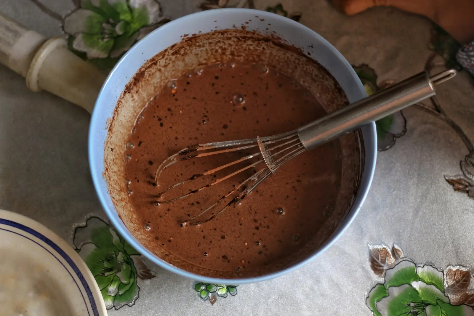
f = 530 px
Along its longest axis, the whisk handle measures 11.1 cm.
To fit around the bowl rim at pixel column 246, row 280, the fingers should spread 20.2 cm.
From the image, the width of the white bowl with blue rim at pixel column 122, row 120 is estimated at 20.7 cm.
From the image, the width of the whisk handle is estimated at 1.6 cm.
